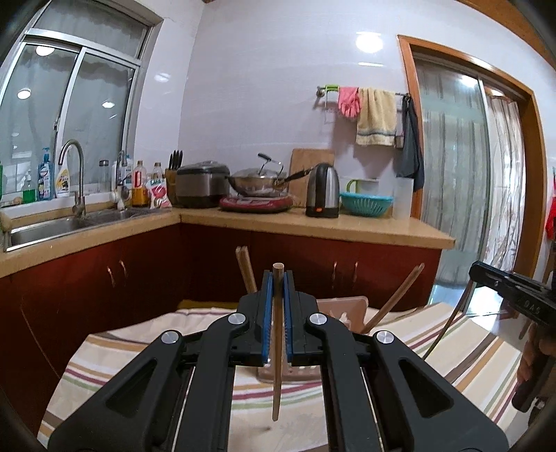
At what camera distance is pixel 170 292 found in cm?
85.8

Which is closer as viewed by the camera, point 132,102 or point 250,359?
point 250,359

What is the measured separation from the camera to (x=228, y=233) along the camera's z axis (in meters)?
0.85

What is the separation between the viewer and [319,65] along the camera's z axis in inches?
44.09

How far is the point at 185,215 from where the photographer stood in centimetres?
90.1

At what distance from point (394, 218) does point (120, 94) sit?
1991mm

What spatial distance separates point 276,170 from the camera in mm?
987

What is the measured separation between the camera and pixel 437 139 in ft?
3.87

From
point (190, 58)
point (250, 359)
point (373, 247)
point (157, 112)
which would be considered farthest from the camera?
point (190, 58)

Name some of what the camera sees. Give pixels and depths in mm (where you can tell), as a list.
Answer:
- striped cloth (114, 351)
- pink utensil basket (342, 308): 341 mm

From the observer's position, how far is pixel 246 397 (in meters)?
0.27

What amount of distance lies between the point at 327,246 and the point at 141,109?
1468 mm

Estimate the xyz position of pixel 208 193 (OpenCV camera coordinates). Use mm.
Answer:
(-356, -160, 1039)

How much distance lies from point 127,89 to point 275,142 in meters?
1.25

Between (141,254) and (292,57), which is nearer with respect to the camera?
(141,254)

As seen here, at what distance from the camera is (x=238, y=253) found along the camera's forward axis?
0.828 feet

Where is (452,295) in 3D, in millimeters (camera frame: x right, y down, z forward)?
(1464, 593, 1283)

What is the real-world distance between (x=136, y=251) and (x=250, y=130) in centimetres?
105.0
